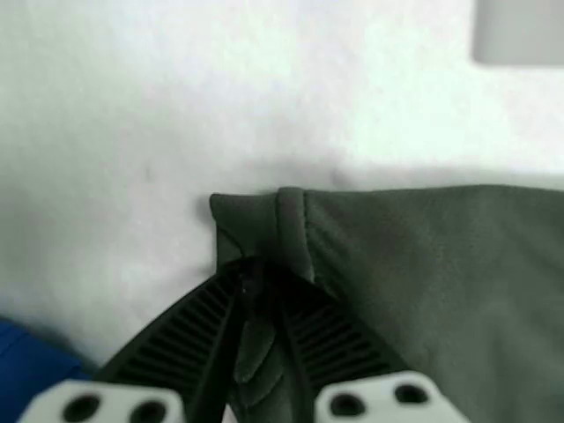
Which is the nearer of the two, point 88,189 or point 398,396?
point 398,396

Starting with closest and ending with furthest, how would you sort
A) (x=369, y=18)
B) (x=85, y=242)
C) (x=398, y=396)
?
(x=398, y=396), (x=369, y=18), (x=85, y=242)

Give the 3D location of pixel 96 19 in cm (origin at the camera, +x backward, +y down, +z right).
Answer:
(-11.7, -5.6, -5.4)

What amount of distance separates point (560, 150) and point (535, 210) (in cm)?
2.1

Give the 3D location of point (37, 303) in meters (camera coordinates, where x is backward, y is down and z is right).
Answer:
(-0.149, 0.035, -0.092)

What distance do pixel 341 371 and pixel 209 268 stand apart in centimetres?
7.3

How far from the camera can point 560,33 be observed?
0.387 ft

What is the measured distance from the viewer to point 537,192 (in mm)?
132

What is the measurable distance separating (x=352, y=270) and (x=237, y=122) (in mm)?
62

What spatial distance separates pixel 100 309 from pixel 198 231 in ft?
0.165

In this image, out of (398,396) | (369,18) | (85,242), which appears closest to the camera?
(398,396)

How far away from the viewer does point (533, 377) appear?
0.487 ft

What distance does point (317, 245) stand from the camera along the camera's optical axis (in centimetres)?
13.3

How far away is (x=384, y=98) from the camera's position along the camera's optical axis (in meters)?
0.126

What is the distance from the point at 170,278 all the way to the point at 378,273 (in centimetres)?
7.5

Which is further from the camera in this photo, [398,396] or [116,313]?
[116,313]

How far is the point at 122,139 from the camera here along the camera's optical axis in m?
0.129

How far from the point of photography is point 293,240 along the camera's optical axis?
0.426 feet

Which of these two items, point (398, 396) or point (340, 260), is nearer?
point (398, 396)

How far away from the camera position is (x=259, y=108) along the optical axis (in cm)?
12.7

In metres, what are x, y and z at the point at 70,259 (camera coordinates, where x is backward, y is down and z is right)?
(-0.144, 0.018, -0.076)

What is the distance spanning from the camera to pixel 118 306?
15.0 cm
